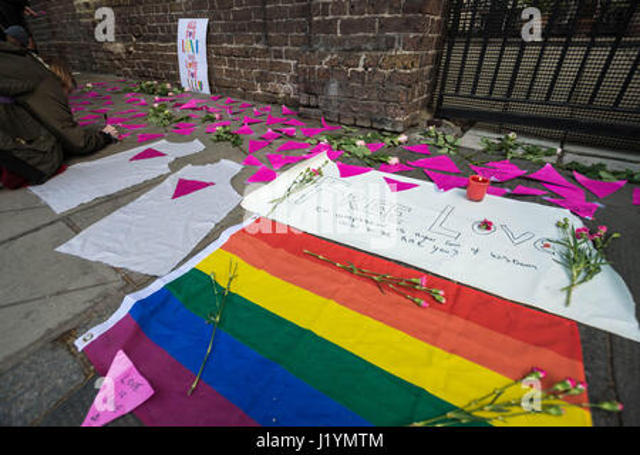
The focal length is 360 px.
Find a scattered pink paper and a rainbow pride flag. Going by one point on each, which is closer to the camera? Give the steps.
Scattered pink paper: pixel (118, 393), depth ≈ 90.6 cm
Rainbow pride flag: pixel (324, 343), depth ≈ 101.2 cm
Compare the depths: 90.6 < 101.2
Closer to the camera: scattered pink paper
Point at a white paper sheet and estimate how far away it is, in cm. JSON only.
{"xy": [160, 222], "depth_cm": 153.7}
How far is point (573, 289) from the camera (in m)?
1.13
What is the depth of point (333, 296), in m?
1.16
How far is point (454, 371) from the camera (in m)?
0.93
